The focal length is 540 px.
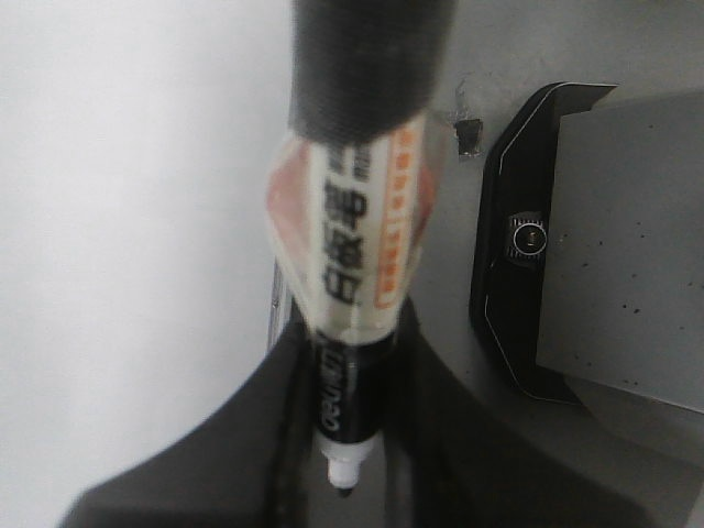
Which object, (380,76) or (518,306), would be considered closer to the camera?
(380,76)

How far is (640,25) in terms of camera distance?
97.1cm

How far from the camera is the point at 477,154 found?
3.294ft

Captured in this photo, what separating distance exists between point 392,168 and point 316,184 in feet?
0.04

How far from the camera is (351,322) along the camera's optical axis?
8.7 centimetres

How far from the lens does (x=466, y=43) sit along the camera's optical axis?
1007 mm

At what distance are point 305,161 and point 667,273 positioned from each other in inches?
22.61

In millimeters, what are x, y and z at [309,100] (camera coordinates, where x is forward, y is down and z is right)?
(69, -18, -5)

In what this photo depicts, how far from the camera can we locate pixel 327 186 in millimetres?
73

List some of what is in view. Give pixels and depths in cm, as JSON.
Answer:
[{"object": "white-barrelled marker pen", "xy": [358, 231], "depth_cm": 7.6}]

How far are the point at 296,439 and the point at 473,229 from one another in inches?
37.53

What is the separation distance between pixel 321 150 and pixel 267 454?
4.0cm

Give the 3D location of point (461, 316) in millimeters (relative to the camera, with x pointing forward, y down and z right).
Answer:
(1010, 143, 203)

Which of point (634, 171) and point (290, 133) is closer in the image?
point (290, 133)

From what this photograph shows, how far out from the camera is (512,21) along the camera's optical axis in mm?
997

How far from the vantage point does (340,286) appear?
83 millimetres

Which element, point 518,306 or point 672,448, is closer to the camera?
point 672,448

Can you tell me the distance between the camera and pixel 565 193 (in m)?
0.78
